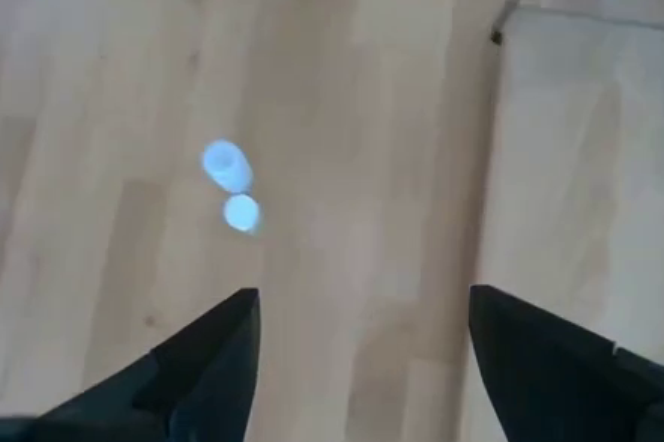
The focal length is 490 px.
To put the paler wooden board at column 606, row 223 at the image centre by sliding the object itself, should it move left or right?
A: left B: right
A: left
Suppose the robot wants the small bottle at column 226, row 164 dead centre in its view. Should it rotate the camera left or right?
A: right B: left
B: left
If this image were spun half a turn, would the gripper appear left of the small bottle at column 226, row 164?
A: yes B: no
A: yes
